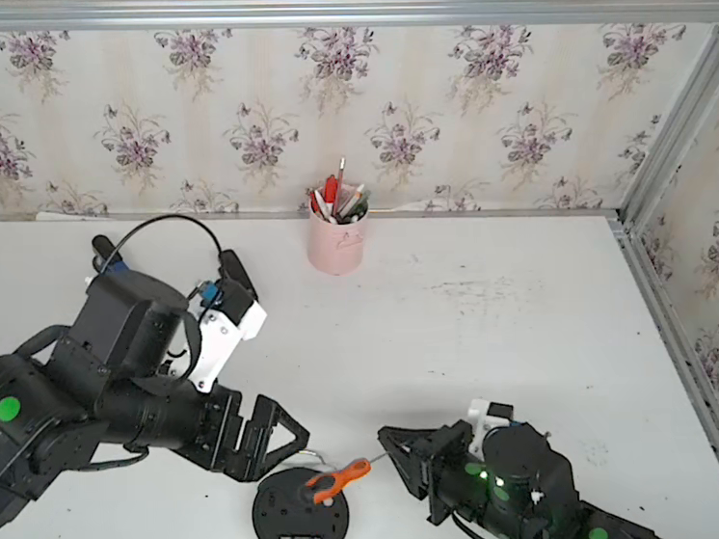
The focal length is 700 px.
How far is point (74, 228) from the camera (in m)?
1.248
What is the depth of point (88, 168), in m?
1.184
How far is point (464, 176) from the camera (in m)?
1.228
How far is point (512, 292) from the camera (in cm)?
112.9
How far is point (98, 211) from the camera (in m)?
1.255
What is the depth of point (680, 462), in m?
0.953
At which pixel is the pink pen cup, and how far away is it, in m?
(336, 234), 1.085 m
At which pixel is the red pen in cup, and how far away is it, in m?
(332, 183), 1.096 m
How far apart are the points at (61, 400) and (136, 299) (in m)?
0.080
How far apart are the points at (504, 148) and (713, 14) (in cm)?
33.8
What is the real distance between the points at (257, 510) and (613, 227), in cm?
82.7
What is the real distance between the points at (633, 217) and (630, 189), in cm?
5.1
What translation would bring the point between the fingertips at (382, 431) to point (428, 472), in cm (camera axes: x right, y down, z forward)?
3.1, 2.1, -9.5
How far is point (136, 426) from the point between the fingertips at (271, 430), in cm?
16.1
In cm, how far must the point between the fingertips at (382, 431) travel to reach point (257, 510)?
18.5
